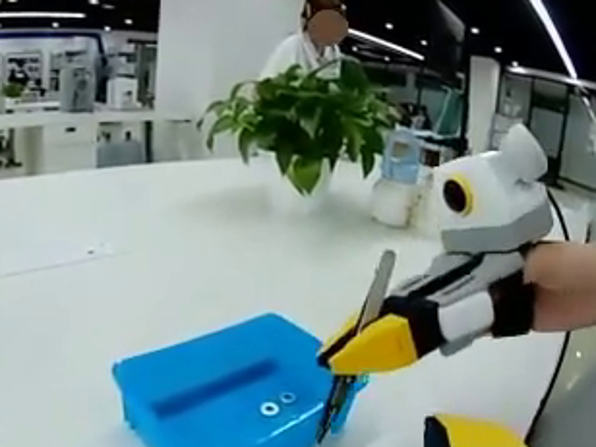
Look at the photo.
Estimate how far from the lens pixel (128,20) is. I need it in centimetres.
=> 479.4 centimetres
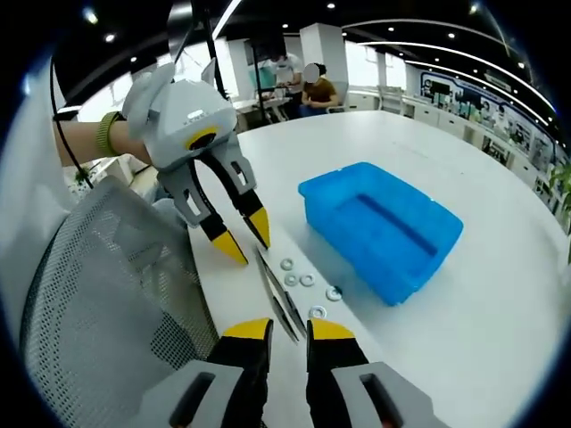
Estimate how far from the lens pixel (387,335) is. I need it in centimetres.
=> 12.9 centimetres
